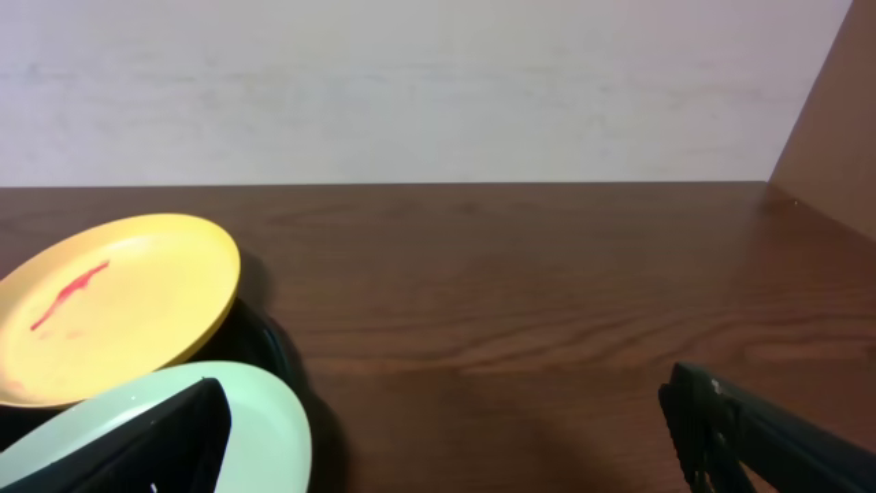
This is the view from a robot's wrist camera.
After spinning the image a half circle, would the yellow plate at 118,301 lie left or right of centre?
A) right
B) left
-> A)
Which border of the frame, right or left, lies furthest from the yellow plate at 118,301?
A) left
B) right
-> B)
